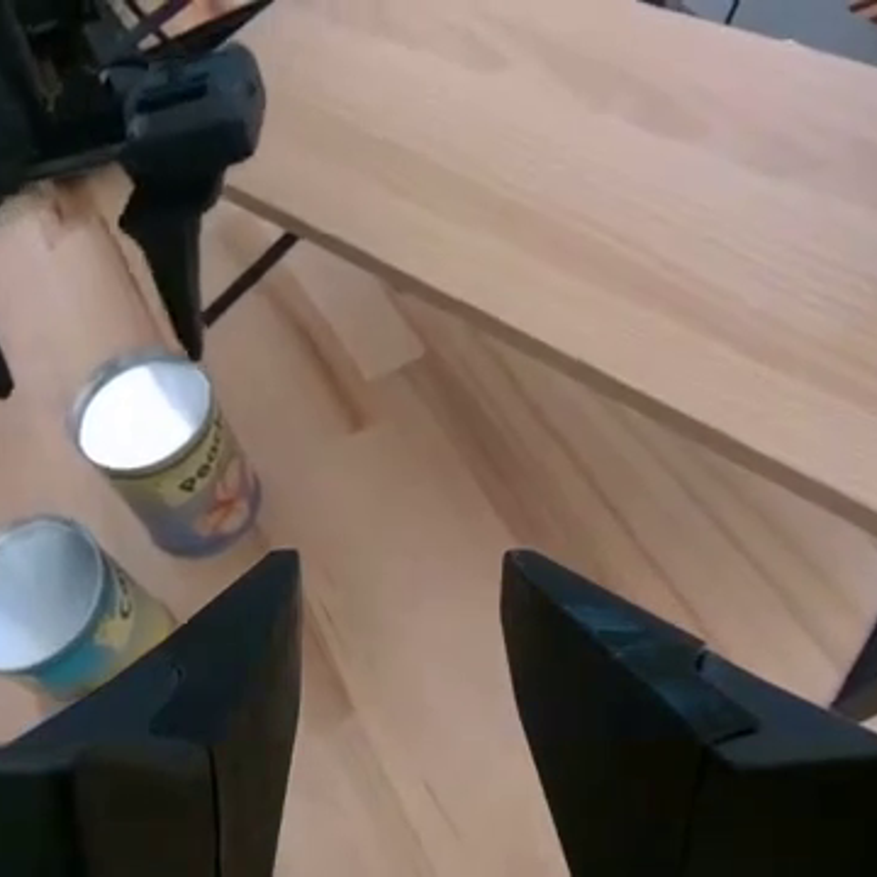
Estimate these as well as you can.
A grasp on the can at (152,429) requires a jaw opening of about 5.8 cm.
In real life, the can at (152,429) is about 11.2 cm long.
